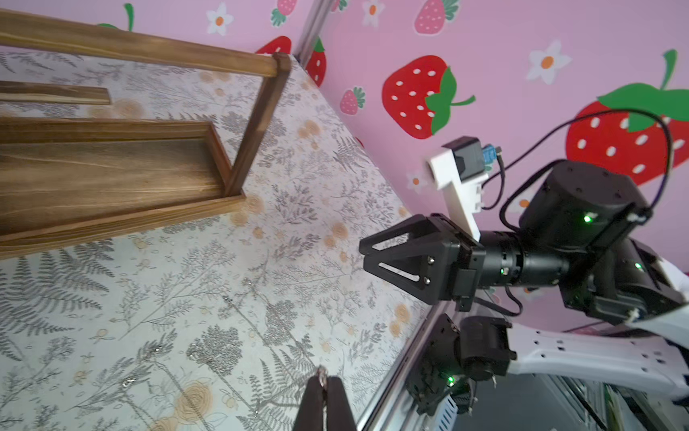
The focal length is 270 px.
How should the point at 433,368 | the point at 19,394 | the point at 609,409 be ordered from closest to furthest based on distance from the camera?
1. the point at 19,394
2. the point at 433,368
3. the point at 609,409

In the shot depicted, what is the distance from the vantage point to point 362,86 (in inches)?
29.66

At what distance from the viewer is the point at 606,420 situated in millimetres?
728

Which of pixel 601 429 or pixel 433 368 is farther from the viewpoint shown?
pixel 601 429

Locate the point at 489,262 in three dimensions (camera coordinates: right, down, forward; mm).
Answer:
(139, 44, 266)

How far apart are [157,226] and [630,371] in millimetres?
653

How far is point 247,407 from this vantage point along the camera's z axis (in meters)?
0.320

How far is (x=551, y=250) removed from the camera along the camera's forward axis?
26.8cm

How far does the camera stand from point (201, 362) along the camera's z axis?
316 millimetres

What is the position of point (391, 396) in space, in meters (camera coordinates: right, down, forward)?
(0.076, 0.279, 0.432)

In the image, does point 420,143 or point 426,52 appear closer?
point 426,52

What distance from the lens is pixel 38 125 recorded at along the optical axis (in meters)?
0.317

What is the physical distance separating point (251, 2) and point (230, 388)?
69.4 centimetres

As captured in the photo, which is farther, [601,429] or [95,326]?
[601,429]

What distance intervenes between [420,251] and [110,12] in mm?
595

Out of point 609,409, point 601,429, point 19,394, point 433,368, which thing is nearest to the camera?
point 19,394

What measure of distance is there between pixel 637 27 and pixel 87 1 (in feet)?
2.765

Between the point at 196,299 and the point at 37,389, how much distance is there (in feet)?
0.513

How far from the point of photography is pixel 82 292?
0.941ft

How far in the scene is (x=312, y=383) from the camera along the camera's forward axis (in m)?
0.084

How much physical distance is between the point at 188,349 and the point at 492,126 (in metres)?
0.678

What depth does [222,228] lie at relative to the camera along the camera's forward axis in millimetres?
412

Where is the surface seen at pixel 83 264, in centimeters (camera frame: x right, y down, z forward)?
(-30.7, 5.3, 29.8)
